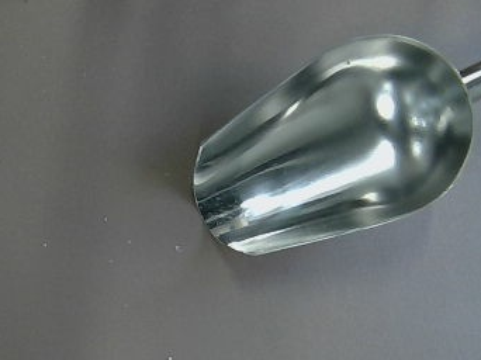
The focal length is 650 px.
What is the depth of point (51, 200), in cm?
37.6
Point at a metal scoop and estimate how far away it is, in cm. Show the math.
Position in the image: (335, 165)
Endpoints: (367, 38), (441, 194)
Size in the image = sqrt((441 - 367)**2 + (194 - 38)**2) = 173 px
True size ~ 9.2 cm
Distance from the camera = focal length * true size / size in the image = 650 * 9.2 / 173 = 34.6 cm
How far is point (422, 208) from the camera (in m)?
0.380
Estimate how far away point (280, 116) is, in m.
0.353
